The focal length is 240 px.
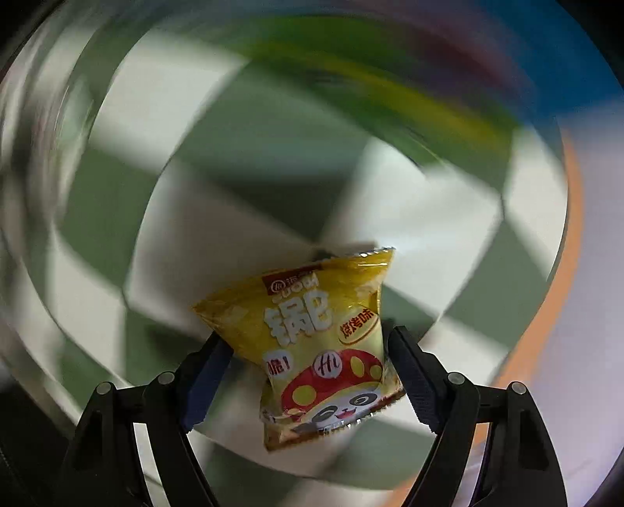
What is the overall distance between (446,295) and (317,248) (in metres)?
0.07

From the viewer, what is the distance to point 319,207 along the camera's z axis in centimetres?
9.8

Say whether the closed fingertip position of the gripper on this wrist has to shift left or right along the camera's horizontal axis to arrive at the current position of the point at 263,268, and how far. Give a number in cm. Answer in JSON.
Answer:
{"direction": "left", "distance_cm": 2.2}

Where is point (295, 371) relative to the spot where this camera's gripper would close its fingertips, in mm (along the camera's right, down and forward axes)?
(-8, 3, -47)

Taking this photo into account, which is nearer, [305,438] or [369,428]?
[305,438]

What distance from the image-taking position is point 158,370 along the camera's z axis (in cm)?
11.0

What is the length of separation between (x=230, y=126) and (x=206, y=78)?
0.114 ft

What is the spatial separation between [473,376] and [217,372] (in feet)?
0.47

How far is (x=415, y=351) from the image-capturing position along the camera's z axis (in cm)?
8.5

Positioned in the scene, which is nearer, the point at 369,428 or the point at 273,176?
the point at 273,176

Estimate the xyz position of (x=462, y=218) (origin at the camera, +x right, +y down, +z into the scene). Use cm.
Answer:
(7.2, -2.2, 9.8)

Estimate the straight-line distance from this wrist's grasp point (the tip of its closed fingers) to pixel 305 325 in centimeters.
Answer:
4.8

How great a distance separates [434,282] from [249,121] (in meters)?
0.11

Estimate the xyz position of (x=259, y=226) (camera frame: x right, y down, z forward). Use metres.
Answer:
(-0.022, -0.016, 0.098)

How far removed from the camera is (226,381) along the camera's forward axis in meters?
0.11

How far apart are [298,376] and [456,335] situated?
8.6 cm

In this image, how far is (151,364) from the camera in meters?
0.11

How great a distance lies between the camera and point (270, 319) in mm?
85

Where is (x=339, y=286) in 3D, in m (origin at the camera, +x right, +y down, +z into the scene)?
(0.009, 0.008, 0.088)

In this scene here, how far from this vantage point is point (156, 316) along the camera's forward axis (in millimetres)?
104

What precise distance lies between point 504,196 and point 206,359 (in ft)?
0.53

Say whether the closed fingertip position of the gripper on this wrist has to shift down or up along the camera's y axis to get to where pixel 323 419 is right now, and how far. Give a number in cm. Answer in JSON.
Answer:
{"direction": "down", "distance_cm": 2.8}

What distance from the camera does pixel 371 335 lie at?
0.288 feet

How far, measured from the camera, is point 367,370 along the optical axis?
0.280ft

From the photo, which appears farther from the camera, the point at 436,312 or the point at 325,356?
the point at 436,312
